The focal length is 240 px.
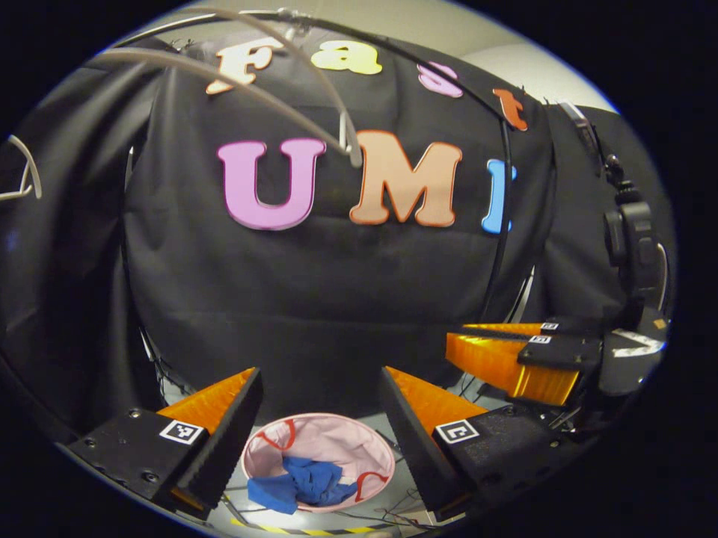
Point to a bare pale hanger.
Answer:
(321,71)

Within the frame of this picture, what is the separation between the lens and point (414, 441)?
8.0 centimetres

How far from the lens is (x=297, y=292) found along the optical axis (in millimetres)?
611

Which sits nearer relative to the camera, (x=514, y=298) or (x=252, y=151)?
(x=252, y=151)

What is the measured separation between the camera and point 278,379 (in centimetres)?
67.4

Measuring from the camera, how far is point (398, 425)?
0.354 ft

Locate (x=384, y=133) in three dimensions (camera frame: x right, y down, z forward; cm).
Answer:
(8.1, -39.7, 52.7)

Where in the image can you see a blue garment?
(301,483)

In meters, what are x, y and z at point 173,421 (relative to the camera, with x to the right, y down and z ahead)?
(-0.077, 0.078, 0.059)

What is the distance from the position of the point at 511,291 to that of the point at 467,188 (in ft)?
1.411

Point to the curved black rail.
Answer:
(506, 150)

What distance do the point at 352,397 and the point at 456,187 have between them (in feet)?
2.842

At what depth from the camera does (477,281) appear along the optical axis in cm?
74.3

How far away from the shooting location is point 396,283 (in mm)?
659

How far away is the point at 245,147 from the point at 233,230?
0.856 ft

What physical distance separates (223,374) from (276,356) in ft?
0.727

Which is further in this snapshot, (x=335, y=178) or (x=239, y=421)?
(x=335, y=178)

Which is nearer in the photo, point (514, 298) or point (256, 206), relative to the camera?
point (256, 206)

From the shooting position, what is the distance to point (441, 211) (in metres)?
0.620

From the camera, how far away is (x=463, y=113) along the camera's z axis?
56.9cm

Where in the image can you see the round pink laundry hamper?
[333, 441]
